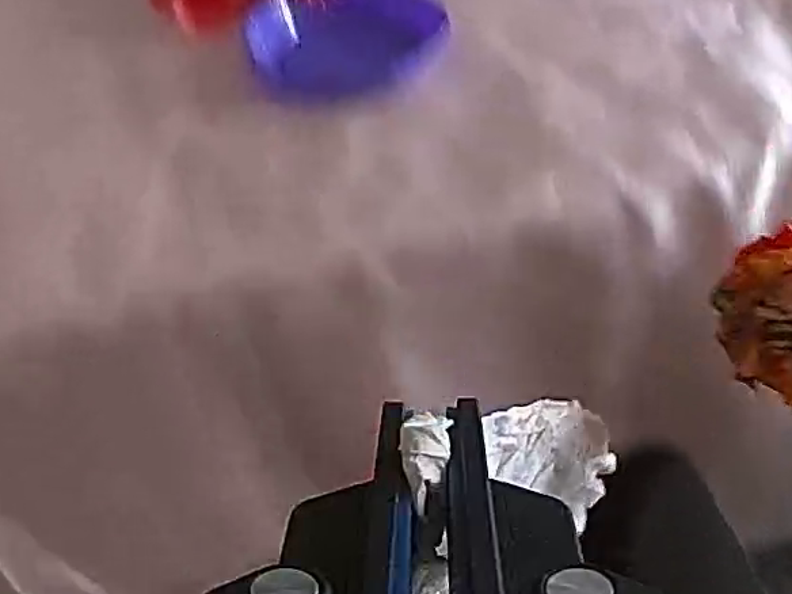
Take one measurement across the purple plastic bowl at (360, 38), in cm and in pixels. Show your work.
Actual size ≈ 7.3 cm
Opposite edges: (247, 50), (447, 33)
Size in pixels = √((447 - 247)² + (50 - 33)²) = 201 px
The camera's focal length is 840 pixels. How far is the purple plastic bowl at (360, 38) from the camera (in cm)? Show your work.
Depth = focal length × actual size / size in pixels = 840 × 7.3 / 201 = 30.5 cm
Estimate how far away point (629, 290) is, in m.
0.275
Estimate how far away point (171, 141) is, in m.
0.266
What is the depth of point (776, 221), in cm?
27.4
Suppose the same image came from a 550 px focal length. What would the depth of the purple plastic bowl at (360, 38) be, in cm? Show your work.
Depth = focal length × actual size / size in pixels = 550 × 7.3 / 201 = 20.0 cm
